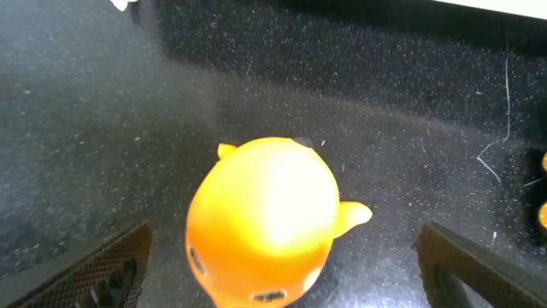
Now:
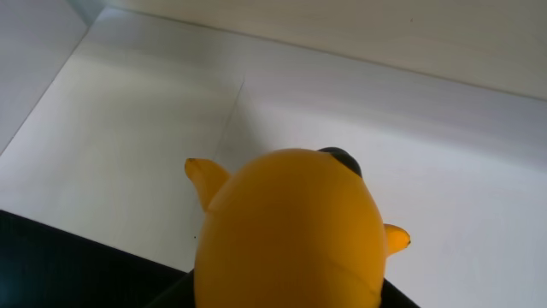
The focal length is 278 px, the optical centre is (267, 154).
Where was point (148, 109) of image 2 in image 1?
out of view
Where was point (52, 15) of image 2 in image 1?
out of view
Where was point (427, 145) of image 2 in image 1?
out of view
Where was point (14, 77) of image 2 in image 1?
out of view
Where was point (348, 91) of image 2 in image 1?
out of view
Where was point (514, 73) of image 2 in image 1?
out of view
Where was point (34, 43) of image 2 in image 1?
out of view
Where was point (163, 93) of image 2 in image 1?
out of view
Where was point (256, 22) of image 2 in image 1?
out of view
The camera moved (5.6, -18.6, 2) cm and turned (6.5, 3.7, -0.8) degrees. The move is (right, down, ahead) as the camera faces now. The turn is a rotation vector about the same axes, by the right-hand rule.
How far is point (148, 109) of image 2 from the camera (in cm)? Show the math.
Match in image 1: out of view, so can't triangulate
Depth by eye ≈ 21.7 cm
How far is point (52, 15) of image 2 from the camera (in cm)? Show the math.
Match in image 1: out of view, so can't triangulate
Depth by eye ≈ 21.5 cm
